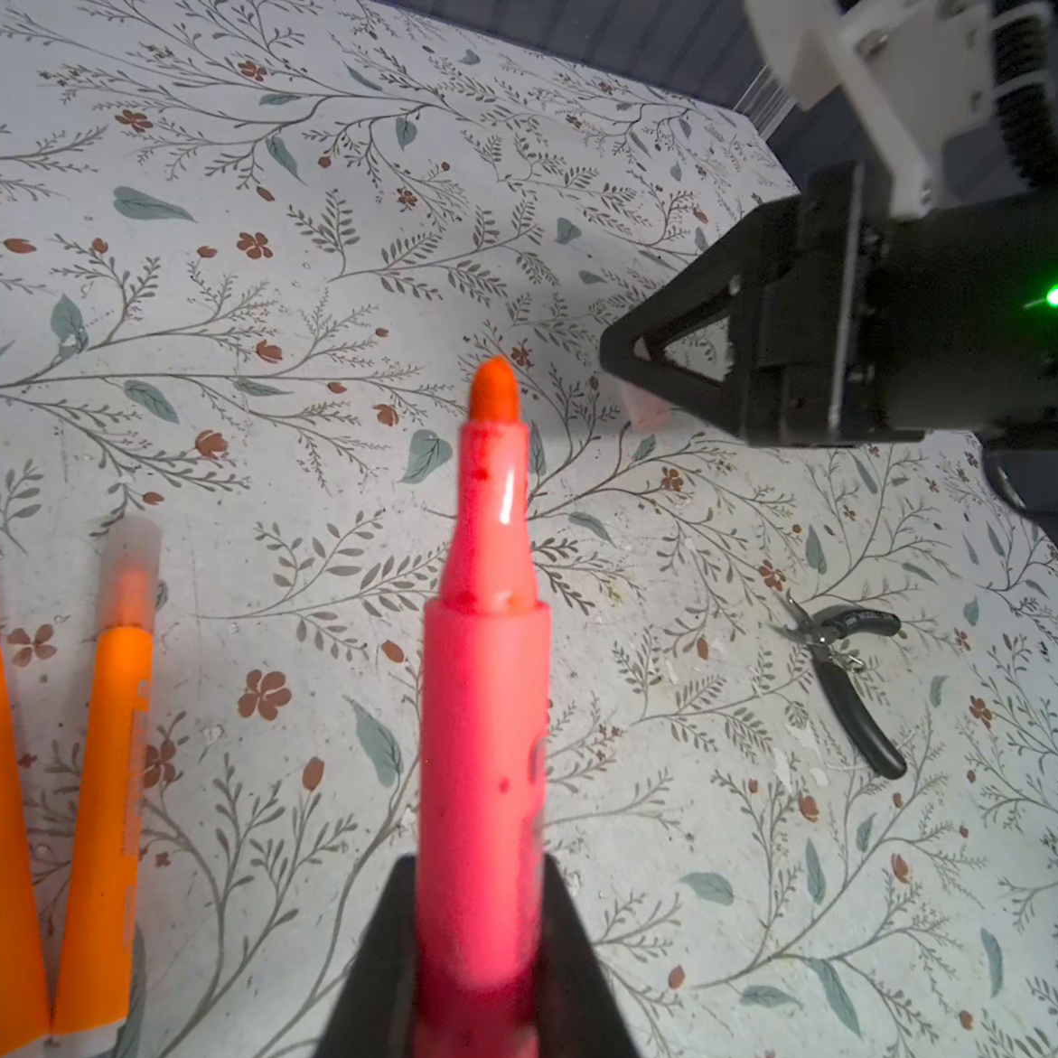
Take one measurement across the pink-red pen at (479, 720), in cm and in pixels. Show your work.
True size ≈ 1.5 cm
Edge pixels: (422, 719), (547, 723)
Apparent size = √((547 − 422)² + (723 − 719)²) = 125 px
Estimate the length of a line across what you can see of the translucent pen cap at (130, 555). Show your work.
True size ≈ 3.6 cm
Edge pixels: (125, 625), (134, 516)
Apparent size = √((134 − 125)² + (625 − 516)²) = 109 px
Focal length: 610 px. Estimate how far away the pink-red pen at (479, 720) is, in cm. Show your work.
Depth = focal length × true size ÷ apparent size = 610 × 1.5 ÷ 125 = 7.3 cm
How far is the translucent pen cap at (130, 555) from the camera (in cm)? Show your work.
Depth = focal length × true size ÷ apparent size = 610 × 3.6 ÷ 109 = 20.1 cm
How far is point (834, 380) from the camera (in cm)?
15.9
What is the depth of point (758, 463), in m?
0.39
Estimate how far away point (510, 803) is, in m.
0.07
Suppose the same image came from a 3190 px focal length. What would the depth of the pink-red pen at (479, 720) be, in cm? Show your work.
Depth = focal length × true size ÷ apparent size = 3190 × 1.5 ÷ 125 = 38.3 cm
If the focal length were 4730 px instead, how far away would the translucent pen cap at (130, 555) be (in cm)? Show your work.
Depth = focal length × true size ÷ apparent size = 4730 × 3.6 ÷ 109 = 156.2 cm
